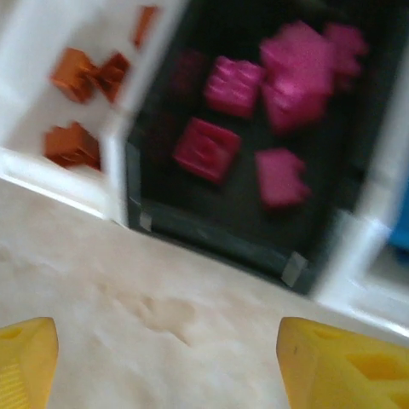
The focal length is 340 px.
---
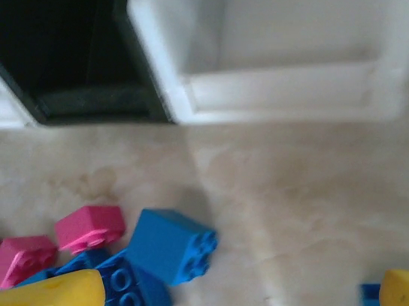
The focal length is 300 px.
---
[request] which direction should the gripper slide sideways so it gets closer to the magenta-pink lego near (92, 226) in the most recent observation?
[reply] Left.
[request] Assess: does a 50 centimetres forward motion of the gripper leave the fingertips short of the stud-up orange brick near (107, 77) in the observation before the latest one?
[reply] No.
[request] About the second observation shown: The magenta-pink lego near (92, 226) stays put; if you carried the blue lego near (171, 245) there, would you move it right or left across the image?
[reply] Left.
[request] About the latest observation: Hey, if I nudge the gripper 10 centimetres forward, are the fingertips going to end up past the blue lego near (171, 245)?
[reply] Yes.
